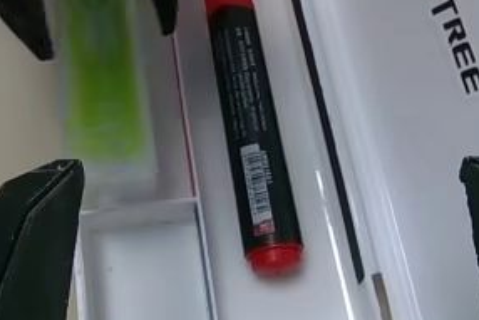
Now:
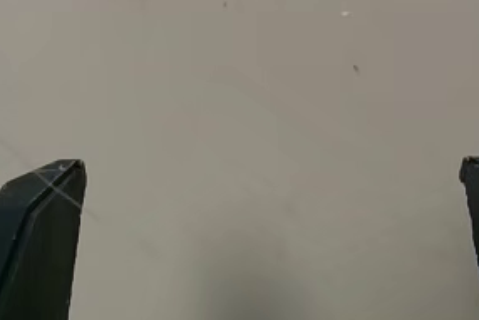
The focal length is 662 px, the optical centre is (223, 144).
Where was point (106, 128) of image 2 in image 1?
out of view
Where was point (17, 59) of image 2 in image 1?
out of view
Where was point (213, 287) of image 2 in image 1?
out of view
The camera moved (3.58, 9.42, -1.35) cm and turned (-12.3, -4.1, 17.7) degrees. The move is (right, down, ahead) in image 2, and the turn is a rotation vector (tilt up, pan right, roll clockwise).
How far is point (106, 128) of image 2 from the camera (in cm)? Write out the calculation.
In image 1: out of view, so can't triangulate
Depth by eye ≈ 20.3 cm
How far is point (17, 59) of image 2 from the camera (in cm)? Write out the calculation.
In image 1: out of view, so can't triangulate
Depth by eye ≈ 20.9 cm
